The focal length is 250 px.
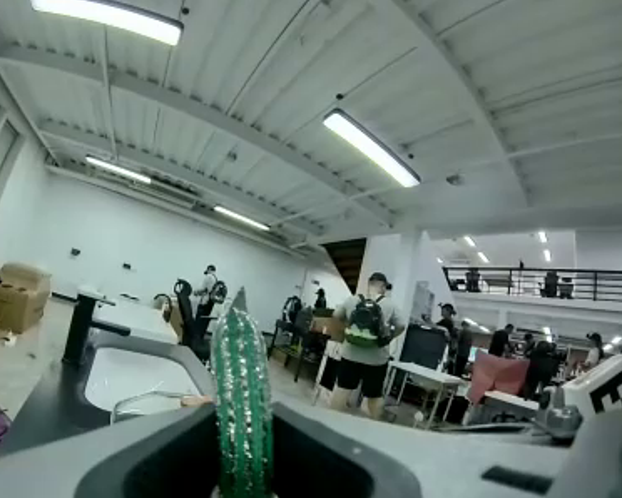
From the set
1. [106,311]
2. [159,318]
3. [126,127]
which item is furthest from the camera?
[126,127]

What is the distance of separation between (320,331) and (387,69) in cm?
373.8

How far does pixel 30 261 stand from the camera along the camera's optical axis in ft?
9.306

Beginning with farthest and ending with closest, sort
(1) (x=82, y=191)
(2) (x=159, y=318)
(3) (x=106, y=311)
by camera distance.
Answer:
(1) (x=82, y=191)
(2) (x=159, y=318)
(3) (x=106, y=311)

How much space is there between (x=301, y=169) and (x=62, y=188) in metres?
4.498

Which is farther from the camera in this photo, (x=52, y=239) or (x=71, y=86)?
(x=52, y=239)

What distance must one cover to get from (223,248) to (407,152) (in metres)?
3.674

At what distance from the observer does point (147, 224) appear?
4.166 m

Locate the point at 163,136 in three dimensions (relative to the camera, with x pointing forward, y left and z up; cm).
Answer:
(306.0, 199.0, 169.0)

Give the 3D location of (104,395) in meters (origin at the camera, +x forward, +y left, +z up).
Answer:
(0.350, 0.416, -0.304)

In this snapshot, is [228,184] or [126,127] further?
[228,184]

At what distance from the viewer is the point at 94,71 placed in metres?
1.715

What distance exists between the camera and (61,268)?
10.458 ft

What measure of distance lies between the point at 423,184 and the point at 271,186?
231.9cm

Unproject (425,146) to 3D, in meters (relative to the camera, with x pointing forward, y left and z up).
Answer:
(2.644, -1.231, 1.082)

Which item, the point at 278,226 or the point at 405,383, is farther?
the point at 278,226

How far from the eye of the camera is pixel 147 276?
407.6 centimetres

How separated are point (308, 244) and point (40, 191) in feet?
18.113

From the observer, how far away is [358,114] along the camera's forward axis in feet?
7.864

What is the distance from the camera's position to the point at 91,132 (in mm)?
2883

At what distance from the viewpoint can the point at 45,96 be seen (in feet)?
6.357

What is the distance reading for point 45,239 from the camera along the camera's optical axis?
10.030ft

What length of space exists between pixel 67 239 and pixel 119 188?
4.720 feet
